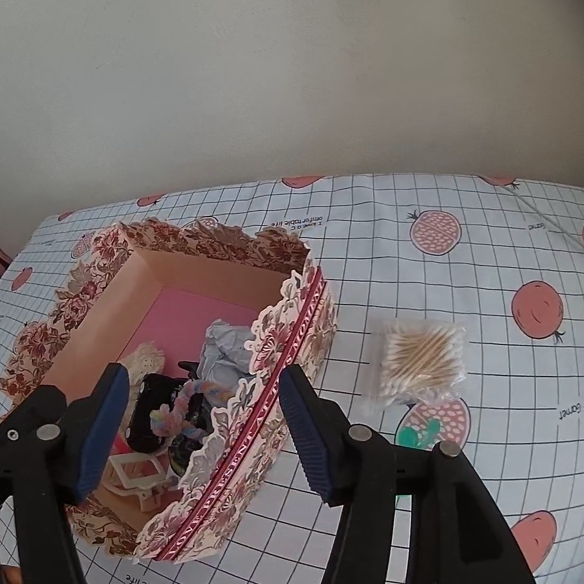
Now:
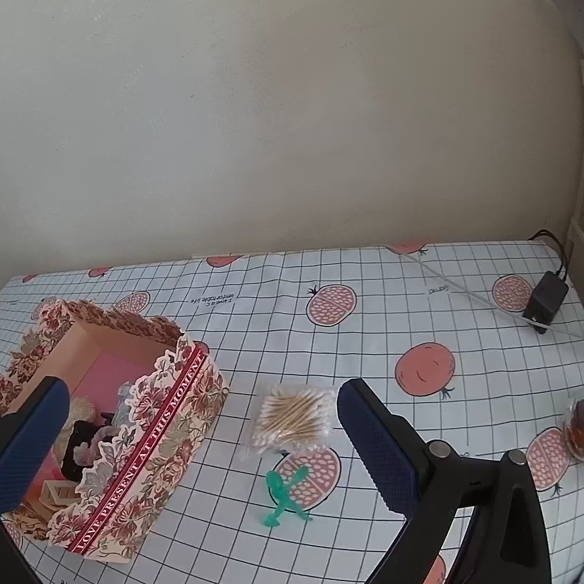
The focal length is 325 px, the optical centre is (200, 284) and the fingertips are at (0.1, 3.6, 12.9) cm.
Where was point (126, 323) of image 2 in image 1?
[212, 244]
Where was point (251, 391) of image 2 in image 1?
[364, 328]
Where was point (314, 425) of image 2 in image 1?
[450, 368]
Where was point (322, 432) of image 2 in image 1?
[458, 377]
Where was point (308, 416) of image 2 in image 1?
[443, 357]
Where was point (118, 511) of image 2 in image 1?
[222, 498]
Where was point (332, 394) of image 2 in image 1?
[463, 332]
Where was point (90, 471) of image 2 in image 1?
[198, 453]
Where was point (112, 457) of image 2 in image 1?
[226, 428]
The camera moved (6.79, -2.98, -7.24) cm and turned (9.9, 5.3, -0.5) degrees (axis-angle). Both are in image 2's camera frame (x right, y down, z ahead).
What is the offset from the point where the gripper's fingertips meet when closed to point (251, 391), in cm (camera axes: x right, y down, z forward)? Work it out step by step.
Same point in image 1: (364, 328)
Lens distortion: too large to triangulate
Depth ≈ 34.4 cm
Right of the camera ≈ 5.7 cm
Down from the camera ≈ 11.8 cm
From the fingertips = (right, down, depth) - fingertips = (5.7, 11.8, 34.4) - (0.1, 3.6, 12.9) = (5.6, 8.2, 21.5) cm
If I closed now, would that point be between the fingertips? no
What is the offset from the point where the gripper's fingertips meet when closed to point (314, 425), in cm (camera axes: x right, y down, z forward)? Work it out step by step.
Same point in image 1: (450, 368)
Lens distortion: too large to triangulate
Depth ≈ 25.8 cm
Right of the camera ≈ 10.2 cm
Down from the camera ≈ 12.6 cm
From the fingertips = (right, down, depth) - fingertips = (10.2, 12.6, 25.8) - (0.1, 3.6, 12.9) = (10.1, 9.0, 12.9) cm
If I closed now, would that point be between the fingertips? no
